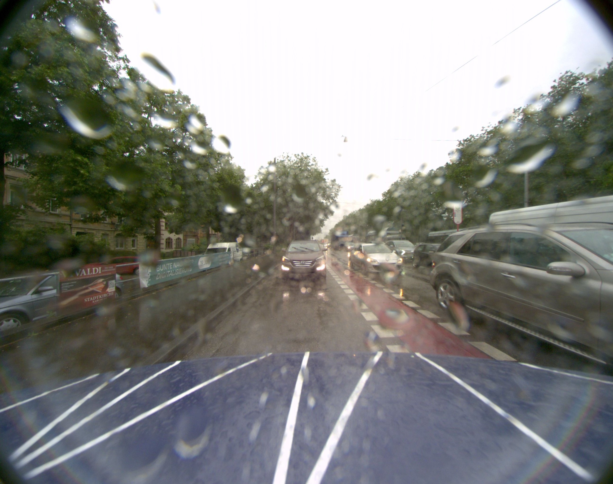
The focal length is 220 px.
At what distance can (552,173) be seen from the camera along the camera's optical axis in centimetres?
2636

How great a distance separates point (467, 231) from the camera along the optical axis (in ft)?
85.7

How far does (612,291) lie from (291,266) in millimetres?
7167

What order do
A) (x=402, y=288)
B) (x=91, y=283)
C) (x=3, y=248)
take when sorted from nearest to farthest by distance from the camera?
(x=91, y=283), (x=402, y=288), (x=3, y=248)

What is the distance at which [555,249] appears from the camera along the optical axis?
2.66 m

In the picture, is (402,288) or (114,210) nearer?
(402,288)

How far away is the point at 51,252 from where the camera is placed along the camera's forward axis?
1605 centimetres

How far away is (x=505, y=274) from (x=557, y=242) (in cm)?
70

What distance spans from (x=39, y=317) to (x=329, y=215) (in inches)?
1806

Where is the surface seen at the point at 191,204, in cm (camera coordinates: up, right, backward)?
(357, -1042, -1928)

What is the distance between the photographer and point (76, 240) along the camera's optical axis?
59.2ft

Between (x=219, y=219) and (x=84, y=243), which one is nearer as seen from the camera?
(x=84, y=243)

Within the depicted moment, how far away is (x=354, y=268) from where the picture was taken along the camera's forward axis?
1257cm

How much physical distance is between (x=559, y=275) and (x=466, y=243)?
175 cm

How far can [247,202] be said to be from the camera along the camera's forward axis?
3189 centimetres

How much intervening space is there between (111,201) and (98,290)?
561 cm

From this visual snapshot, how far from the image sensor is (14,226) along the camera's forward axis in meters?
8.78

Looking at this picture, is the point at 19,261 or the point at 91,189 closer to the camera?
the point at 91,189

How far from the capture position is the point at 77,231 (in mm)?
24807

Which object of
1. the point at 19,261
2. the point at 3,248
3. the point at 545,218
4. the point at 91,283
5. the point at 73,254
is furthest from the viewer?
the point at 73,254

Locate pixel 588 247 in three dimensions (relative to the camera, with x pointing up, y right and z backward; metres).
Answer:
(-0.04, 3.53, -2.70)

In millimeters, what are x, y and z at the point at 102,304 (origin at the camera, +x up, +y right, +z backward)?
(-1355, -4593, -4827)

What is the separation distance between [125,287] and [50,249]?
1809cm
